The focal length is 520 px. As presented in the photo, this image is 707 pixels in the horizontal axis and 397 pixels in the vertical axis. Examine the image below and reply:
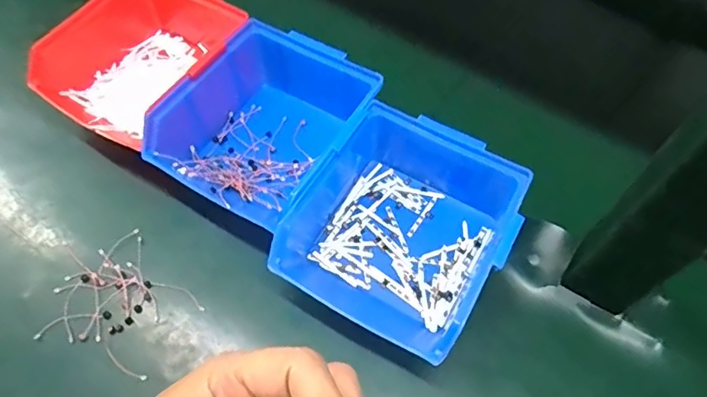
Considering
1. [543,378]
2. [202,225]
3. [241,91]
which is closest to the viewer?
[543,378]

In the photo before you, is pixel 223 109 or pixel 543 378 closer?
pixel 543 378

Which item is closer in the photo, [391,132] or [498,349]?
[498,349]

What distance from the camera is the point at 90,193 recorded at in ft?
1.306

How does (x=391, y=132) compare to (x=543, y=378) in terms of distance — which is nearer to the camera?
(x=543, y=378)

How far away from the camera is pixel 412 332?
1.124 ft

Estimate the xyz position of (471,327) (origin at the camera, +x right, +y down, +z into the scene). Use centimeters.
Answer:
(8.0, 8.8, 35.5)

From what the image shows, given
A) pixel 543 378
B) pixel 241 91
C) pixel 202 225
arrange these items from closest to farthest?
1. pixel 543 378
2. pixel 202 225
3. pixel 241 91

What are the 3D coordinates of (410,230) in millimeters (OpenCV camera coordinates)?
(42, 23, 381)

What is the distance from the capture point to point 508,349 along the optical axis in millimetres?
348

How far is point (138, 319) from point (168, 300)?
2.2 centimetres

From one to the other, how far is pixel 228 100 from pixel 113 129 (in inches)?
3.45

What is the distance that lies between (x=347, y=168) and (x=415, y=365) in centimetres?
15.1

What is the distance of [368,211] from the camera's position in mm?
387

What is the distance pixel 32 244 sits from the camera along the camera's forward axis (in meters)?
0.371

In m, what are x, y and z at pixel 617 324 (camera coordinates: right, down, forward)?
(0.177, 0.085, 0.349)

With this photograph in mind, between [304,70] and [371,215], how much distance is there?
144mm

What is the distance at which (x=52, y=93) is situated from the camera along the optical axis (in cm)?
41.1

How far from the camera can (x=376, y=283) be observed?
360mm

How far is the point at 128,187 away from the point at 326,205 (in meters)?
0.153

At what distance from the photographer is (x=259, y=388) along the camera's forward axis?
0.682 ft

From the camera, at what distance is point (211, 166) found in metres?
0.390

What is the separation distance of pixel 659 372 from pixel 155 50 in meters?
0.467
